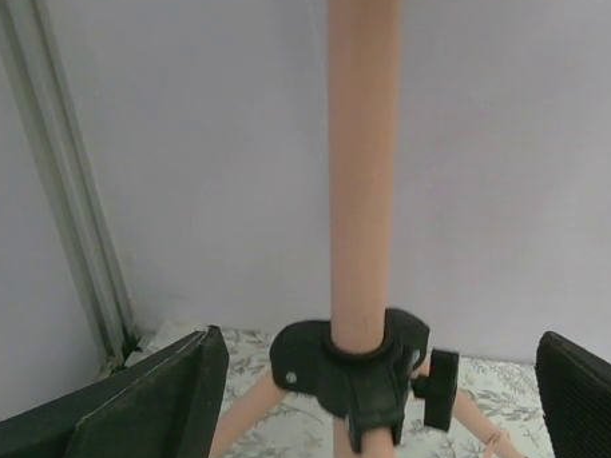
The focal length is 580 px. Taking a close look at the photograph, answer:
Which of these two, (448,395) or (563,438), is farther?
(448,395)

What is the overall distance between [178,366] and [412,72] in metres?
0.37

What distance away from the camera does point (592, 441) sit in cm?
9.8

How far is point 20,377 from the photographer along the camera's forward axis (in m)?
0.52

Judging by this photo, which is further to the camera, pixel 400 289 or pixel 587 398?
pixel 400 289

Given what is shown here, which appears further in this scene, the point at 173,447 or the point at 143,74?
the point at 143,74

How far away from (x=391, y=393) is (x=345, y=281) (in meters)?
0.04

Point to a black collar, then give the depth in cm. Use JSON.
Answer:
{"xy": [349, 366], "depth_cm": 20.2}

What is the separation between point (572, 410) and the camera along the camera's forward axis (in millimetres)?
110

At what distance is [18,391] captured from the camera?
51.4 cm

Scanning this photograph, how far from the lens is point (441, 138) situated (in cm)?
46.4

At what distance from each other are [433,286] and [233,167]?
21.6 centimetres

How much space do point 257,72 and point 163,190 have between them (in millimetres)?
153

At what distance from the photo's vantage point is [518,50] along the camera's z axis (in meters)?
0.41

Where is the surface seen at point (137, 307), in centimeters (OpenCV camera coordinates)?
(-17.9, 8.6, 64.7)

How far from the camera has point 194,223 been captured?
0.57m

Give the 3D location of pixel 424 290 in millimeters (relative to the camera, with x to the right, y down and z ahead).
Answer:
(116, 60, 548)

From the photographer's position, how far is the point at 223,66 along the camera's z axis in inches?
18.78
